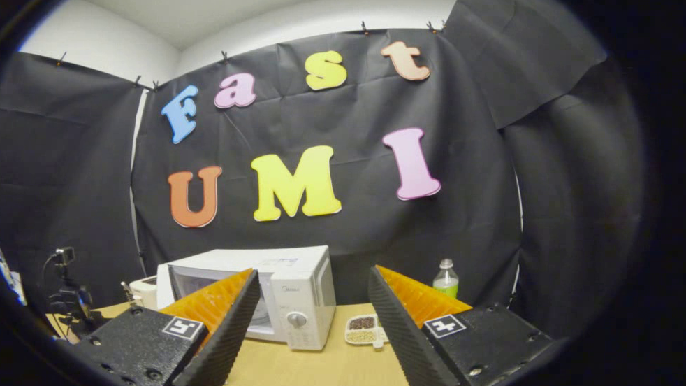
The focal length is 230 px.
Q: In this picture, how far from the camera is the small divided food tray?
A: ~49.4 cm
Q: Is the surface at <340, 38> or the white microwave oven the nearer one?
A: the white microwave oven
